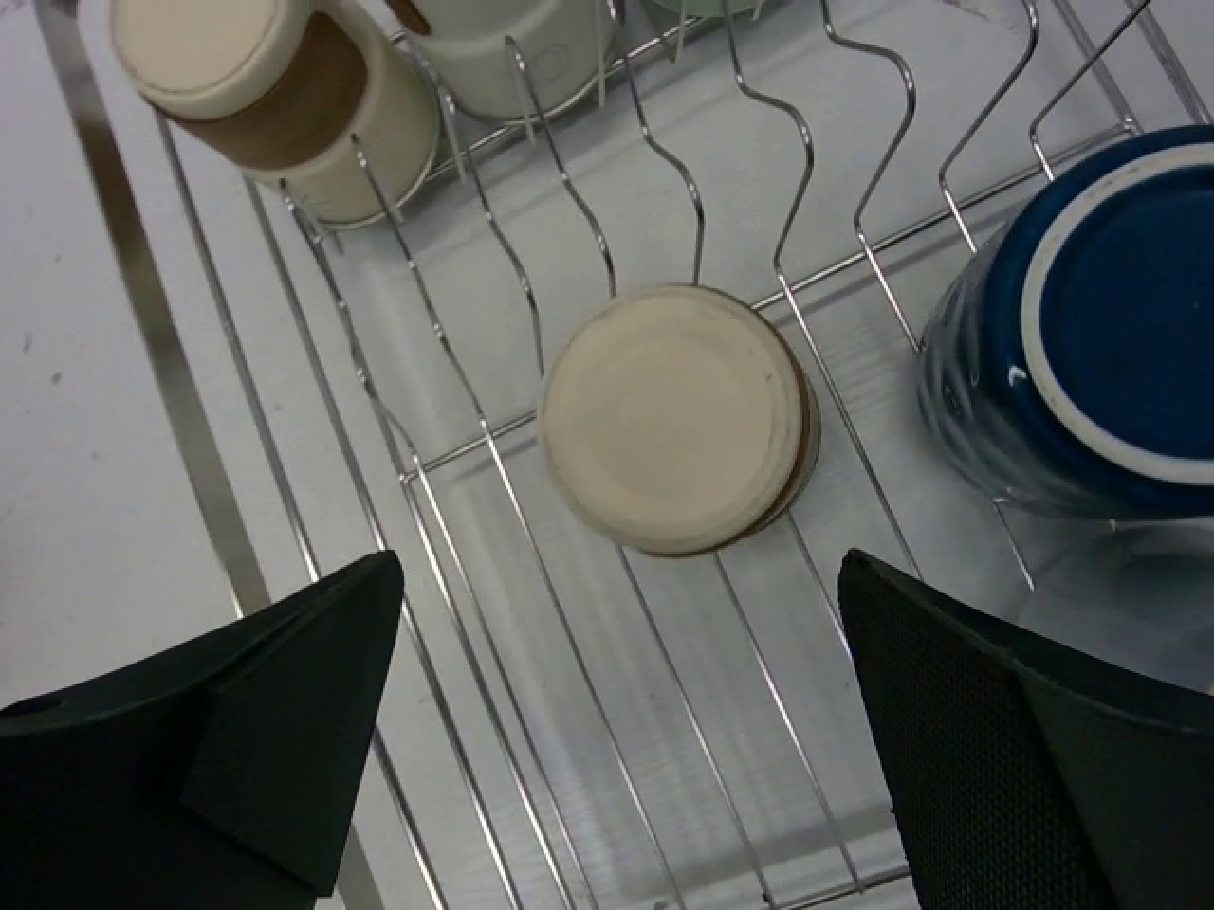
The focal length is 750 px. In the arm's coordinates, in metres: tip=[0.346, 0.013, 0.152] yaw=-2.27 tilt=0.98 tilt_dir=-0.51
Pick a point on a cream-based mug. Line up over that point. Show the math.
Cream-based mug: pixel (272, 80)
Going straight down, the gripper lands at: (648, 551)
Gap right in the image ~ -0.113 m
Gap up in the image ~ 0.136 m
Image right, in the arm's axes = (cos(yaw), sin(yaw)) = (cos(-2.27), sin(-2.27)) = (-0.644, -0.765)
Image up, in the arm's axes = (-sin(yaw), cos(yaw)) = (0.765, -0.644)
Move = gap right * image right + gap up * image up = -0.113 * (-0.644, -0.765) + 0.136 * (0.765, -0.644) = (0.177, -0.001) m
Target = tip + move = (0.346, 0.013) + (0.177, -0.001) = (0.523, 0.012) m
Length of the move = sqrt(0.177**2 + (-0.001)**2) = 0.177 m
Lined up before moving (within 0.02 m)? 0.177 >= 0.02, so no
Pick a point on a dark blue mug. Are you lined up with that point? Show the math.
Dark blue mug: pixel (1068, 359)
Going straight down, the gripper lands at: (648, 551)
Gap right in the image ~ 0.091 m
Gap up in the image ~ 0.040 m
Image right, in the arm's axes = (cos(yaw), sin(yaw)) = (cos(-2.27), sin(-2.27)) = (-0.644, -0.765)
Image up, in the arm's axes = (-sin(yaw), cos(yaw)) = (0.765, -0.644)
Move = gap right * image right + gap up * image up = 0.091 * (-0.644, -0.765) + 0.040 * (0.765, -0.644) = (-0.028, -0.095) m
Target = tip + move = (0.346, 0.013) + (-0.028, -0.095) = (0.318, -0.082) m
Length of the move = sqrt((-0.028)**2 + (-0.095)**2) = 0.099 m
Lined up (within 0.02 m)? 0.099 >= 0.02, so no
